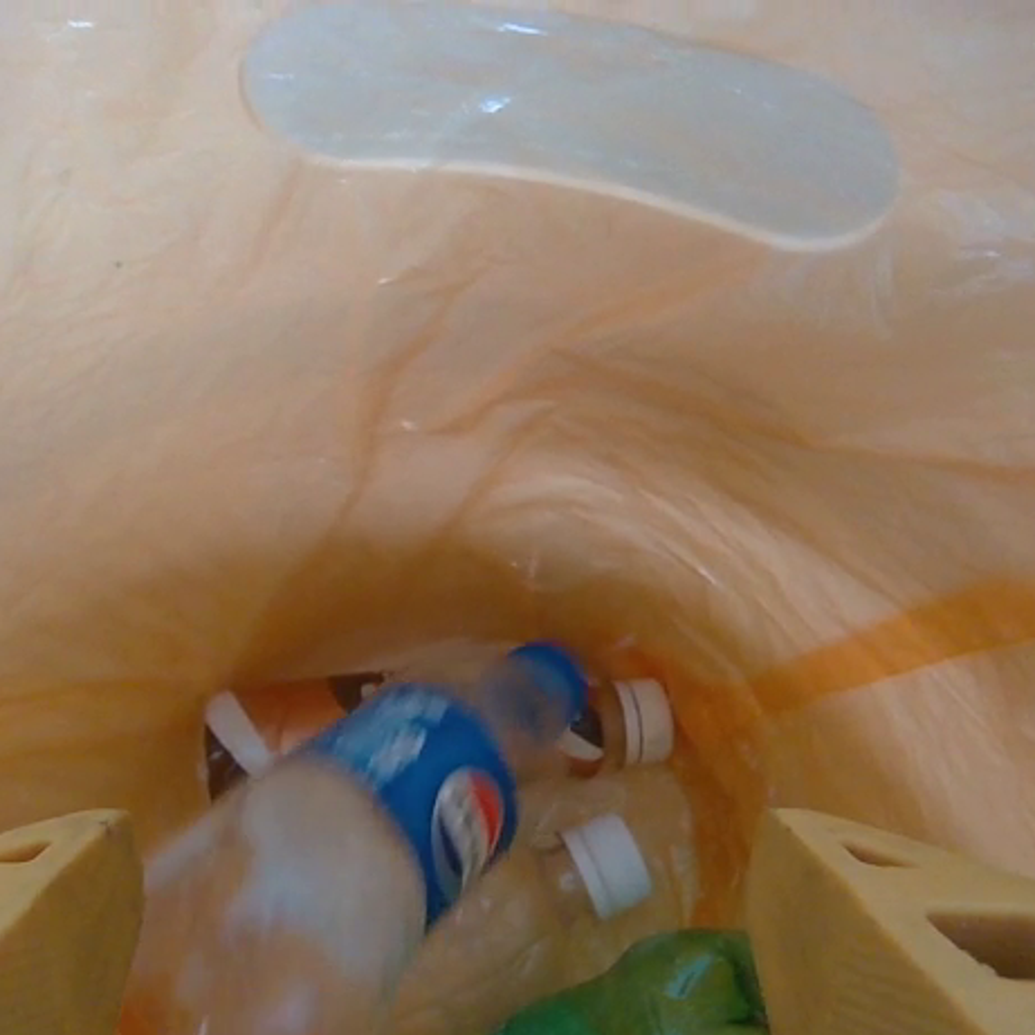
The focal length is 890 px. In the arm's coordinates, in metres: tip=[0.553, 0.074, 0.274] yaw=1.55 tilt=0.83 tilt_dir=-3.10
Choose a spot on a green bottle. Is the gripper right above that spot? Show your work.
Green bottle: at (647, 1011)
Spot straight below the gripper: (496, 860)
Error right in the image ≈ 0.041 m
Error up in the image ≈ -0.038 m
Image right, in the arm's axes = (cos(yaw), sin(yaw)) = (cos(1.55), sin(1.55)) = (0.021, 1.000)
Image up, in the arm's axes = (-sin(yaw), cos(yaw)) = (-1.000, 0.021)
Move = error right × image right + error up × image up = 0.041 × (0.021, 1.000) + (-0.038) × (-1.000, 0.021) = (0.039, 0.040) m
Goal = tip + move = (0.553, 0.074) + (0.039, 0.040) = (0.592, 0.114) m
Length of the move = √(0.039² + 0.040²) = 0.056 m
Lined up (within 0.02 m)? 0.056 ≥ 0.02, so no
